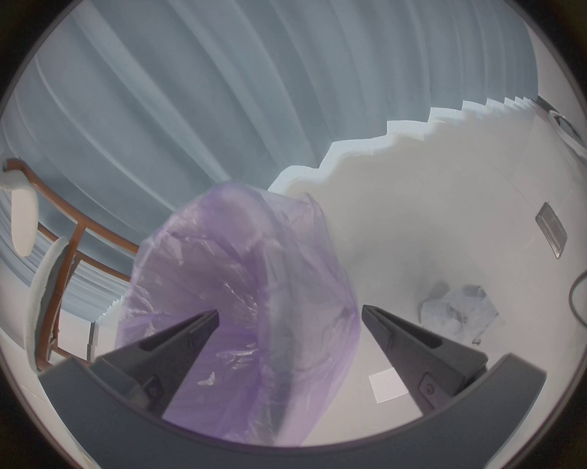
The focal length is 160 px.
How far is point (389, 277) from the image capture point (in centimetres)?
23.7

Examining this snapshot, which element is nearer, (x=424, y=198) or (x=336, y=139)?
(x=424, y=198)

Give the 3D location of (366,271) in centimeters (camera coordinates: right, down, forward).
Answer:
(12.9, 6.5, 26.2)

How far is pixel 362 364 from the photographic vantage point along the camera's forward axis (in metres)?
0.189

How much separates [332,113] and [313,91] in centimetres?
8.8

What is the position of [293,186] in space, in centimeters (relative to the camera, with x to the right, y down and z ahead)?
(0.2, -14.5, 45.8)

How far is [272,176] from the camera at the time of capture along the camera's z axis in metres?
0.468

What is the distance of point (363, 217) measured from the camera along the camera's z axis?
314mm

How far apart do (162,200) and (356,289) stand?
0.516 m

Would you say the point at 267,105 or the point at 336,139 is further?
the point at 336,139

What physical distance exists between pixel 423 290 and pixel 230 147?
0.491 metres

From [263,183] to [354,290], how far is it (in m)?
0.370

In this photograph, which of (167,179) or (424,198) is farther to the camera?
(167,179)

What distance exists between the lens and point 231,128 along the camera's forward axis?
320 millimetres

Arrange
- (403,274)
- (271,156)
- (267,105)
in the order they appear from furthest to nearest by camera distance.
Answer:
(271,156), (267,105), (403,274)

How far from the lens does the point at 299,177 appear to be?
467 millimetres

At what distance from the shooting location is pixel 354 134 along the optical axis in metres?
0.402

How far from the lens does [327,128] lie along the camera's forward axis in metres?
0.403

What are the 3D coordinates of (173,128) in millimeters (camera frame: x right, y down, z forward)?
(-289, -257, 276)

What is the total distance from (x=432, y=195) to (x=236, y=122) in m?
0.479

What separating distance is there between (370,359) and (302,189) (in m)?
0.412

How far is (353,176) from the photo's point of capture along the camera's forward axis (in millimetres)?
382

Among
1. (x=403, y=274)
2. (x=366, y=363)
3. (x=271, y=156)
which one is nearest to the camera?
(x=366, y=363)
